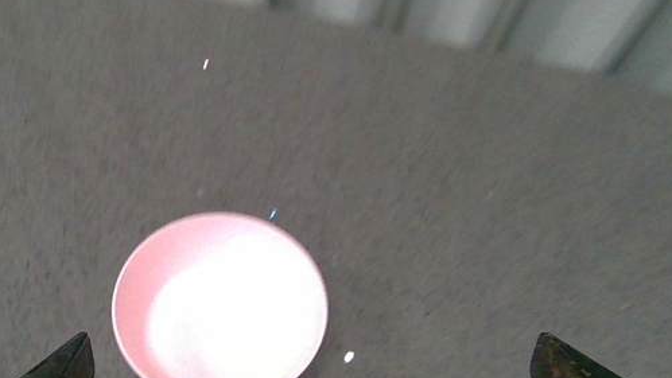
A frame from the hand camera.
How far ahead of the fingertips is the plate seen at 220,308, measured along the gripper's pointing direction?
0.200 m ahead.
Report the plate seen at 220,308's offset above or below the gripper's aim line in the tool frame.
Move 0.151 m down.
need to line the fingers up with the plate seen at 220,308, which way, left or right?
That's left.
